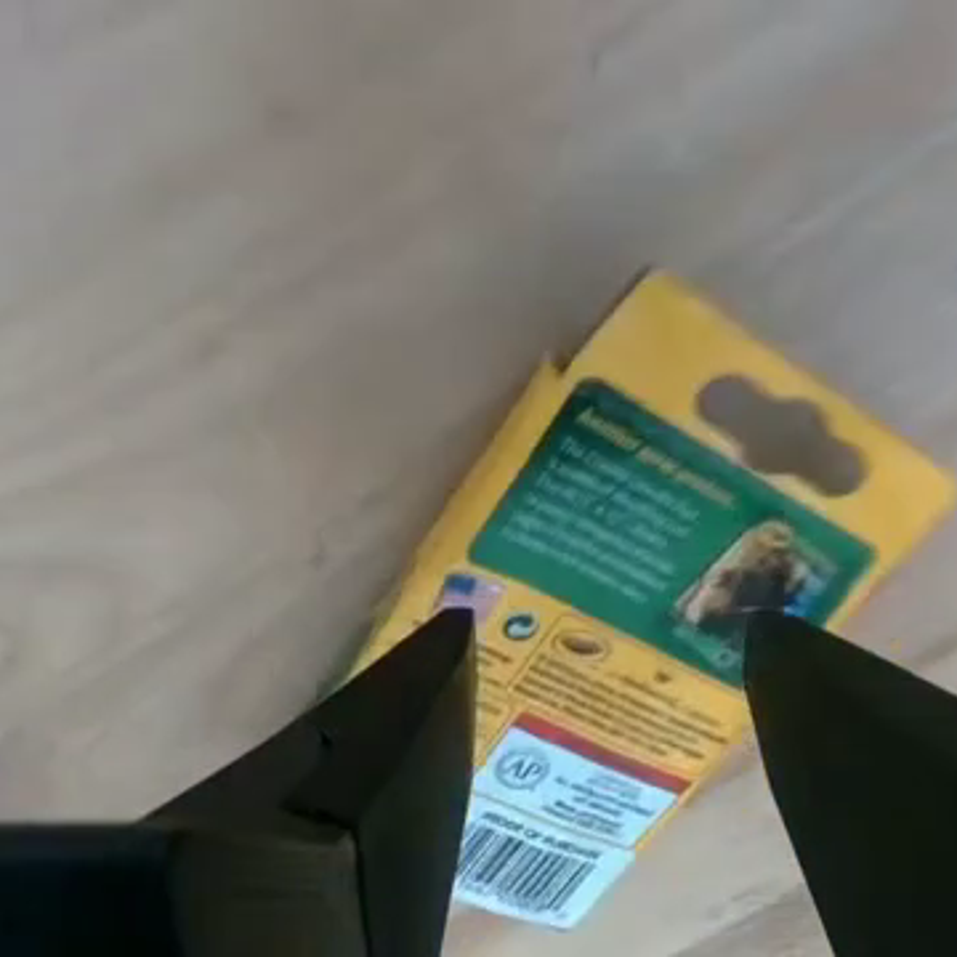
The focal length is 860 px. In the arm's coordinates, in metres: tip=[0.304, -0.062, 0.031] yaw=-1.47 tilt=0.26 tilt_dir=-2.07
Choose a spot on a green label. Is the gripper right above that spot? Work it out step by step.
Green label: pixel (663, 506)
Where the gripper would land: (570, 542)
Offset right in the picture ≈ 0.015 m
Offset up in the picture ≈ 0.005 m
Picture right, in the arm's axes = (cos(yaw), sin(yaw)) = (cos(-1.47), sin(-1.47)) = (0.101, -0.995)
Picture up, in the arm's axes = (-sin(yaw), cos(yaw)) = (0.995, 0.101)
Move = offset right × picture right + offset up × picture up = 0.015 × (0.101, -0.995) + 0.005 × (0.995, 0.101) = (0.006, -0.014) m
Goal = tip + move = (0.304, -0.062) + (0.006, -0.014) = (0.310, -0.076) m
Length of the move = √(0.006² + (-0.014)²) = 0.015 m
Lined up (within 0.02 m)? 0.015 < 0.02, so yes
